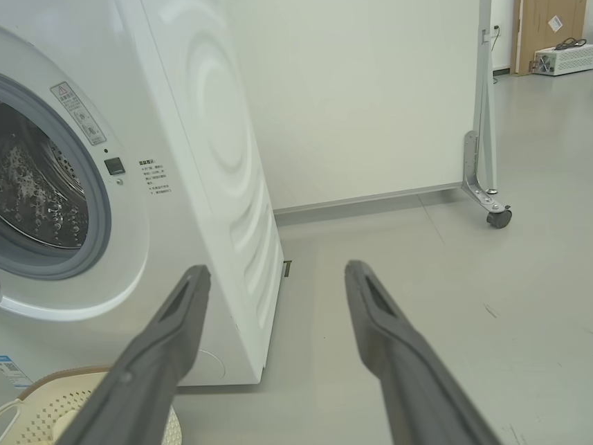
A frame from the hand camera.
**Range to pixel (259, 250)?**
0.704 metres

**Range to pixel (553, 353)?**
0.597 metres

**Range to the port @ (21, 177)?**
0.544 metres

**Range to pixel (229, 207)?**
0.562 metres

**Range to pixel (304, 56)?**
0.916 metres

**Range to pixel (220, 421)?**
0.591 metres

